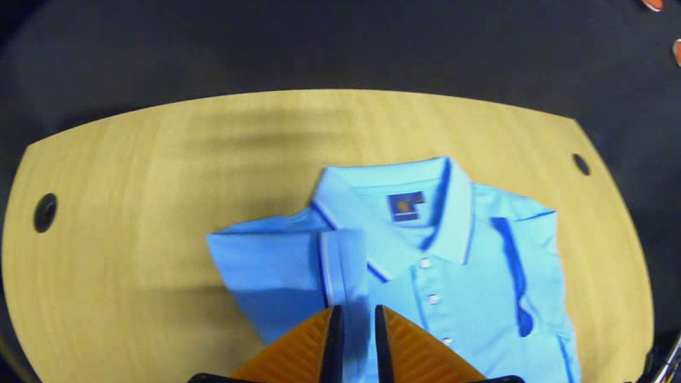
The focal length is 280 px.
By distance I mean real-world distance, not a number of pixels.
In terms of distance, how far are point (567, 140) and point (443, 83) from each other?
0.30 meters

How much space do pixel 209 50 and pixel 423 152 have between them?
26.6 centimetres

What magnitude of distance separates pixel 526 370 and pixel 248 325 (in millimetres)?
289

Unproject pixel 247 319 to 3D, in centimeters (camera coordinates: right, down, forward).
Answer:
(-7.7, 11.4, 18.7)

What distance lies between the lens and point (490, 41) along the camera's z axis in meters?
0.24

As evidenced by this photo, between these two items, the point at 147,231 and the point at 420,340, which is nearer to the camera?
the point at 420,340

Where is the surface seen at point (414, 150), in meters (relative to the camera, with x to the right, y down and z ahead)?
(0.084, -0.054, 0.297)

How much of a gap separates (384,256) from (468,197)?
0.12 m

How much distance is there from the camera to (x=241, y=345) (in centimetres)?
17.4

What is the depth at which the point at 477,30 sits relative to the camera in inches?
8.88

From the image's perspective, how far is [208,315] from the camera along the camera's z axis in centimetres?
18.2

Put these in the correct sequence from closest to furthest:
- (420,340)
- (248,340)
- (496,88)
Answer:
(420,340), (248,340), (496,88)

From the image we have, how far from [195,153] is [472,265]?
30.6 centimetres

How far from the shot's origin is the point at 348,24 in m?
0.22

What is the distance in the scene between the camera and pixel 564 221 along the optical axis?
0.28 metres

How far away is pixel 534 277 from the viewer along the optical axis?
22.1 centimetres

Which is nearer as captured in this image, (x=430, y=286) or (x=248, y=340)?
(x=248, y=340)

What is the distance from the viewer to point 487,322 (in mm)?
203

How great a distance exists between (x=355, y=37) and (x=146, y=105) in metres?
0.26

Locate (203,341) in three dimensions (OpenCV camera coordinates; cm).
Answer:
(-11.5, 13.5, 17.0)

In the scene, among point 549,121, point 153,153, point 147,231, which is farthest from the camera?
point 549,121

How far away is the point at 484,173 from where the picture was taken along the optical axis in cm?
29.8

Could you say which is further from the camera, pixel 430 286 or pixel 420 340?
pixel 430 286
